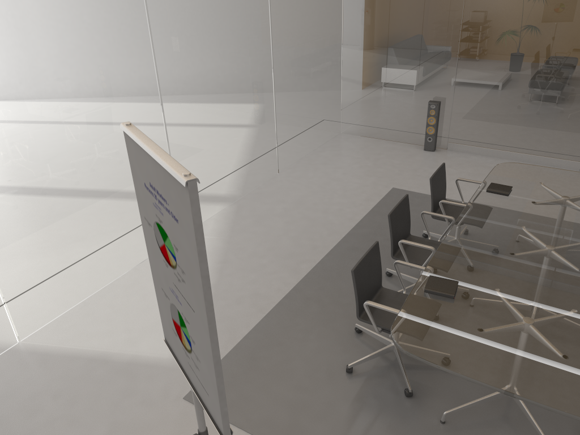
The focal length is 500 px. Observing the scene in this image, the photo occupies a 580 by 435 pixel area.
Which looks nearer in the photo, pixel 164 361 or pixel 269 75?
pixel 164 361

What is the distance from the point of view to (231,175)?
19.1ft

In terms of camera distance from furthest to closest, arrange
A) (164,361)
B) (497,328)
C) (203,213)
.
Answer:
(203,213) → (164,361) → (497,328)

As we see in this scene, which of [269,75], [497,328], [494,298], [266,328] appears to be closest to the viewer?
[497,328]

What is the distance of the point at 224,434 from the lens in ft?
6.16

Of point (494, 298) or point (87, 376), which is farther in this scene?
point (87, 376)

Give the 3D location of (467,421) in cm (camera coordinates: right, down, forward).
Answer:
(110, 127, 313)

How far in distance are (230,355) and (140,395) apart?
678mm

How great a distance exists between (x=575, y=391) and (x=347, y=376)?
1.48 meters

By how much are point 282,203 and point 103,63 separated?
260 centimetres

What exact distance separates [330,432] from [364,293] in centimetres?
91

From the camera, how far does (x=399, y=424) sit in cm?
313

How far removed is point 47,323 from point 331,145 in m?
4.76

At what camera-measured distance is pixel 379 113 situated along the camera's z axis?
7605 millimetres

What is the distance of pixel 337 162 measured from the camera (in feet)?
22.9

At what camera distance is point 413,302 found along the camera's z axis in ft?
10.0

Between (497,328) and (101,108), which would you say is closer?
(497,328)

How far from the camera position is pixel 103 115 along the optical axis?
4144 millimetres

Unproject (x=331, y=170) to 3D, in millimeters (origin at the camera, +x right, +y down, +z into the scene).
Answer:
(553, -637, 6764)

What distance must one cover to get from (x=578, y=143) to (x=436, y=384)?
445 centimetres

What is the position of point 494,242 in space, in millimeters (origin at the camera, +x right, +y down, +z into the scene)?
(1476, 182, 3621)

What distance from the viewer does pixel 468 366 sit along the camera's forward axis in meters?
2.57

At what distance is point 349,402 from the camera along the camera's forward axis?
10.8ft
